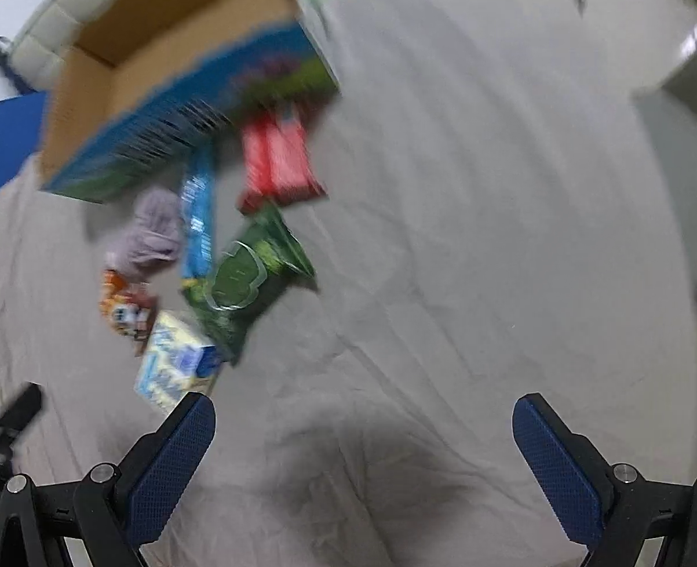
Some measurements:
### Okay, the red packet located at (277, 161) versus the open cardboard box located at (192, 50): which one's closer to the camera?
The red packet.

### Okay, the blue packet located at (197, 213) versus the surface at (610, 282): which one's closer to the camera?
The surface at (610, 282).

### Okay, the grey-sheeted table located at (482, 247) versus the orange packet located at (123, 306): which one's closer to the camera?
The grey-sheeted table.

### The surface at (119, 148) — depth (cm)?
24.0cm.

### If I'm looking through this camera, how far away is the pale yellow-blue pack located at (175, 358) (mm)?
282mm.

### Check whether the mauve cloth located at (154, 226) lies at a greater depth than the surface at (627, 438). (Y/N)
Y.

